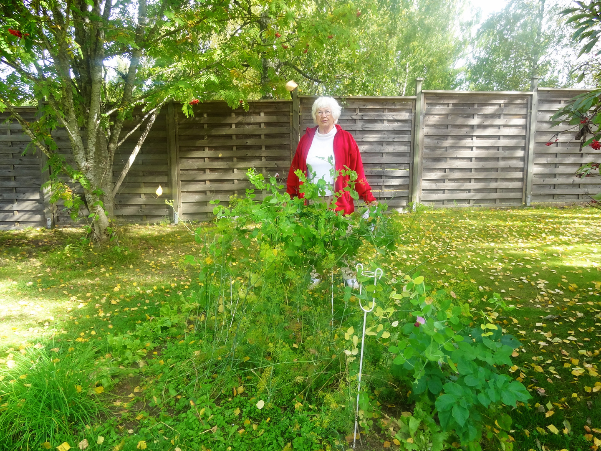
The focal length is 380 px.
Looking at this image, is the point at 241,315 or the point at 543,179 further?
the point at 543,179

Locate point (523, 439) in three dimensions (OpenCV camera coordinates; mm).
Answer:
(1060, 1016, 1785)

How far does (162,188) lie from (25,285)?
3.24 meters

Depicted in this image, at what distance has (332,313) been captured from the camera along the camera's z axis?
2119mm

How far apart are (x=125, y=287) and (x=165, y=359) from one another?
66.3 inches

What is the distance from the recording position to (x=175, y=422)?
1.78 meters

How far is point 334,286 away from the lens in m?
2.31

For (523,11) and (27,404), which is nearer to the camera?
(27,404)

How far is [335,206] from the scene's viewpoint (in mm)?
2328

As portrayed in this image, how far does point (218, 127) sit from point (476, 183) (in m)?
5.11

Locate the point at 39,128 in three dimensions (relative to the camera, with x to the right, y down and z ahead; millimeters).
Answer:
(-3156, -1171, 4527)

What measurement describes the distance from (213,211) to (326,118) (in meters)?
1.50

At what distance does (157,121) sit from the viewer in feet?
21.4

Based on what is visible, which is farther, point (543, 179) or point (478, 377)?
point (543, 179)

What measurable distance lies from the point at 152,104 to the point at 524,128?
22.5ft

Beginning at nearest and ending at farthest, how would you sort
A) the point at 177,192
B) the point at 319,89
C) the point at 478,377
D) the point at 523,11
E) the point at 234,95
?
the point at 478,377 → the point at 234,95 → the point at 177,192 → the point at 319,89 → the point at 523,11

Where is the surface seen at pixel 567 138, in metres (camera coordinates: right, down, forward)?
(5.38, -1.75, 7.55)

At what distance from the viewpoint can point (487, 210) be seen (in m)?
7.28

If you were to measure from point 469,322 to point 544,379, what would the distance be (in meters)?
0.88

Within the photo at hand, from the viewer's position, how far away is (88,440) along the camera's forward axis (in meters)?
1.67

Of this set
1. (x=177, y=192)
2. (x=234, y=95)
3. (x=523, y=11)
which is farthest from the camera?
(x=523, y=11)

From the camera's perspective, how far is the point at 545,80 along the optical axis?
22.2 metres

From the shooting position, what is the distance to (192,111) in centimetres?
507
